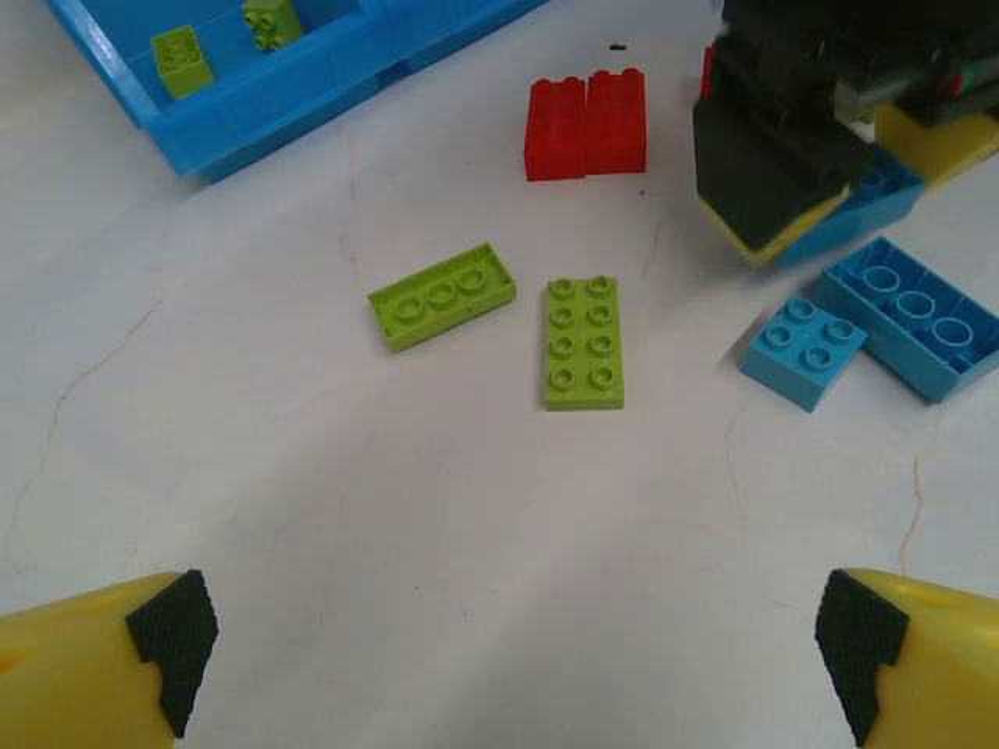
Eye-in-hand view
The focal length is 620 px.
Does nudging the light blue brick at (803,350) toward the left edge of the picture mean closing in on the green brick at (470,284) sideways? yes
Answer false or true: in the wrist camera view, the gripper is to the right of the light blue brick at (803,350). false
